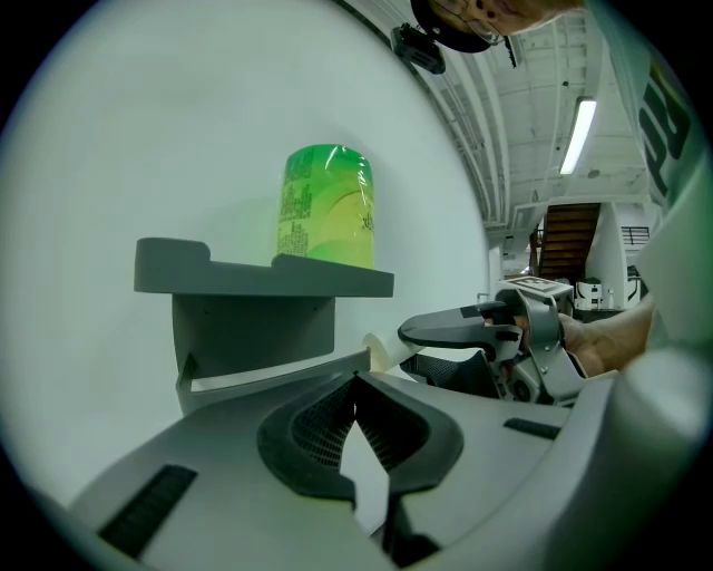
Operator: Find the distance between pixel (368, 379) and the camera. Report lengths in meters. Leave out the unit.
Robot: 0.094
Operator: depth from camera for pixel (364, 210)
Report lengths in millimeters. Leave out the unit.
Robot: 122
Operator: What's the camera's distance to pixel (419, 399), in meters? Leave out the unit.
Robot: 0.067
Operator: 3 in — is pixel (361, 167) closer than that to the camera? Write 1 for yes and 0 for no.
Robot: 0
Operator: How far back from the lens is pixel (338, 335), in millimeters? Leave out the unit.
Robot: 217
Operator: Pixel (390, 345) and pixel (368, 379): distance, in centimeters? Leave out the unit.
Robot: 6.7
